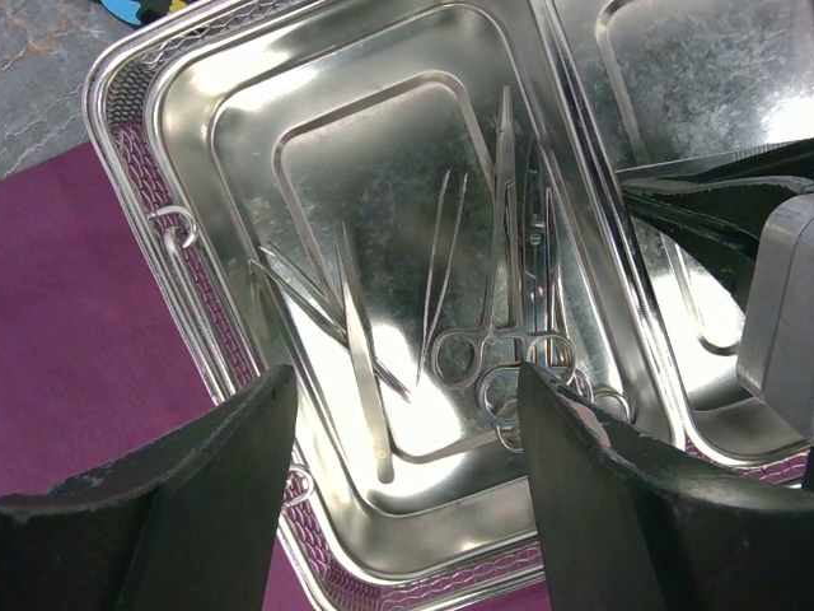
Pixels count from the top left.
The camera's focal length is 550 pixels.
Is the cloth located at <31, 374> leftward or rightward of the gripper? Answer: Left
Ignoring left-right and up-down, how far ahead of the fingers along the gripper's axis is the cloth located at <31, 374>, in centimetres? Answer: ~7.3 cm
